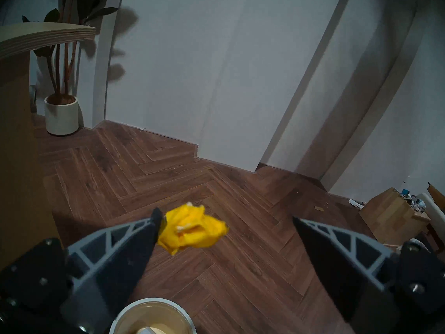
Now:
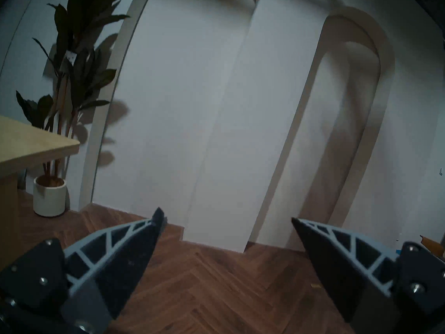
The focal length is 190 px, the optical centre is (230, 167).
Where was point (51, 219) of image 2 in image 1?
[66, 137]
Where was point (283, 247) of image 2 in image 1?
[293, 171]
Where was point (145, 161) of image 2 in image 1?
[157, 75]
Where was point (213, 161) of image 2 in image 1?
[230, 76]
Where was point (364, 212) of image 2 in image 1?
[379, 148]
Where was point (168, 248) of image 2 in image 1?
[184, 163]
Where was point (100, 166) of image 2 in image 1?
[110, 80]
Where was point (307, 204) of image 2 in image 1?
[323, 132]
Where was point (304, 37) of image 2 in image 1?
out of view
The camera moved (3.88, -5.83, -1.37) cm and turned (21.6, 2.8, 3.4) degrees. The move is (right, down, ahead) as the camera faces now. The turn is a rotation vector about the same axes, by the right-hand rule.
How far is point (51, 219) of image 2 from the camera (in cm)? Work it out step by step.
In image 1: (66, 137)
Lens distortion: too large to triangulate
Estimated depth ≈ 102.6 cm
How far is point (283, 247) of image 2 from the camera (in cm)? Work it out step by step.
In image 1: (293, 171)
Lens distortion: small
Corrected for the turn = (293, 171) rotated by (-21.6, -2.8, -3.4) degrees = (290, 242)
Disparity in x = 290 − 283 = 7 px, too small to triangulate
Estimated depth ≈ 175.7 cm
